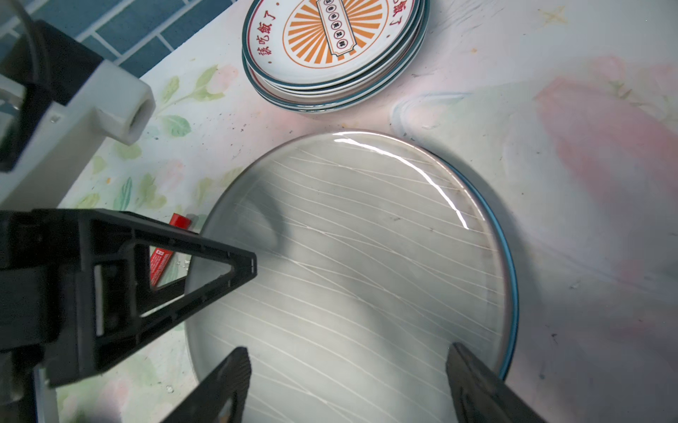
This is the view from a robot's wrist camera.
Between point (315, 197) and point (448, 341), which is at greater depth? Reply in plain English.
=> Point (315, 197) sits farther back.
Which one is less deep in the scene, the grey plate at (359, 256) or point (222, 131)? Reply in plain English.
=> Going with the grey plate at (359, 256).
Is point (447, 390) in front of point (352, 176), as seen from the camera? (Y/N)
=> Y
